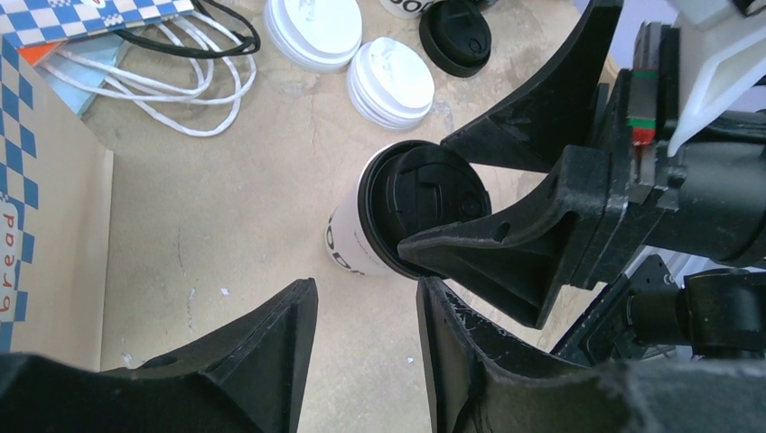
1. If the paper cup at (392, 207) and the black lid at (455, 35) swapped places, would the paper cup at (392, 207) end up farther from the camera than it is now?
yes
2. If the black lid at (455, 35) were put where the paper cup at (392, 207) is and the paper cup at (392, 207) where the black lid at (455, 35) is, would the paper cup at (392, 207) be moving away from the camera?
yes
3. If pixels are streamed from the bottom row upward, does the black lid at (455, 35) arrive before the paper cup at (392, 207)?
no
